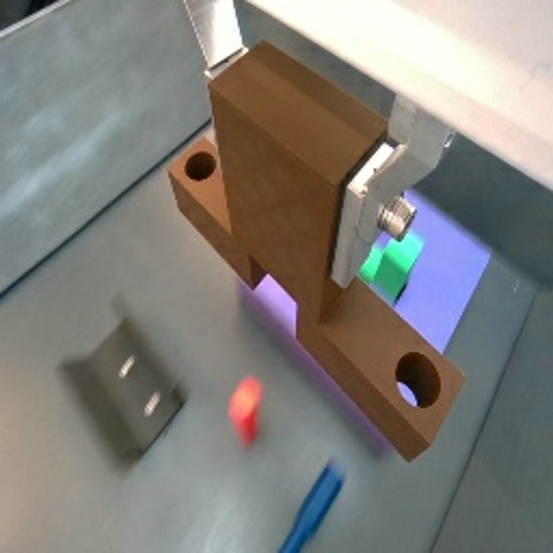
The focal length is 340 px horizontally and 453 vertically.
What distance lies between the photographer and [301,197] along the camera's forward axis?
0.114 meters

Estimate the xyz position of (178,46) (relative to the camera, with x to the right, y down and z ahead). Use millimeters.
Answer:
(-155, -290, 562)

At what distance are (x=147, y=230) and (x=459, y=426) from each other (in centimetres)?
45.7

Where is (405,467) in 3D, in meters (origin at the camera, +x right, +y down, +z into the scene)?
(0.150, 0.160, 0.373)

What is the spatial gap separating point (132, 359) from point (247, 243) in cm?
30.3

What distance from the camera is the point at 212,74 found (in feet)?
0.449

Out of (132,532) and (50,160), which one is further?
(50,160)

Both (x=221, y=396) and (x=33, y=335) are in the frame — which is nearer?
(x=221, y=396)

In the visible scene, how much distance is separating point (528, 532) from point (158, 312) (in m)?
0.427

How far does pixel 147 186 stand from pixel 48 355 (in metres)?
0.232

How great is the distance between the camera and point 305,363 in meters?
0.415

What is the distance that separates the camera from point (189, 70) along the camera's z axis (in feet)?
1.881

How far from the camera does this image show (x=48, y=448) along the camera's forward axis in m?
0.376

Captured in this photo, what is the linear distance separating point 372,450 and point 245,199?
0.318 m

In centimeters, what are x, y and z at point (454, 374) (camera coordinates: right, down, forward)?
(7.9, 3.2, 14.4)

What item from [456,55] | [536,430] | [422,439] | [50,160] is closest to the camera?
[456,55]

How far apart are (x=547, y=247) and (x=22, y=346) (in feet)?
2.259

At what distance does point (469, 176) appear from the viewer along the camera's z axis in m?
0.476

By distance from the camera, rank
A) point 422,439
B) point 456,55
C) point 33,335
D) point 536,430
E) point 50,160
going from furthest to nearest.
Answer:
point 50,160 → point 33,335 → point 536,430 → point 422,439 → point 456,55

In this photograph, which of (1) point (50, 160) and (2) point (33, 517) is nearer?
(2) point (33, 517)

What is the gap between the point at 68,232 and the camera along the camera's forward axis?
48.8 centimetres

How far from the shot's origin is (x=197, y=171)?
0.219 metres

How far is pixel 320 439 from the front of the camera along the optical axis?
1.261 ft
